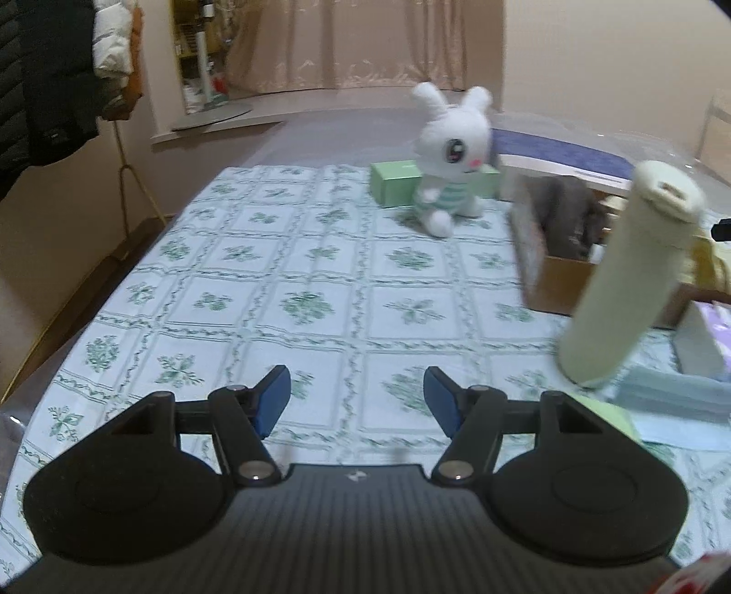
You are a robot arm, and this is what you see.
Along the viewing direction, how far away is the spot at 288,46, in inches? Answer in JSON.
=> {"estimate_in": 62.9}
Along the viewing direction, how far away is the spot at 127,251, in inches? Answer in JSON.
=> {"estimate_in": 50.3}
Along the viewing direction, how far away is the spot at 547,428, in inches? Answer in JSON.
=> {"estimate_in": 2.7}
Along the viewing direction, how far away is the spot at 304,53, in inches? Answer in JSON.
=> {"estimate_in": 63.9}
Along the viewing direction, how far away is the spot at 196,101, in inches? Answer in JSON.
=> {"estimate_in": 54.7}
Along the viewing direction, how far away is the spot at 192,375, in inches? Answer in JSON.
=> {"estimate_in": 10.1}
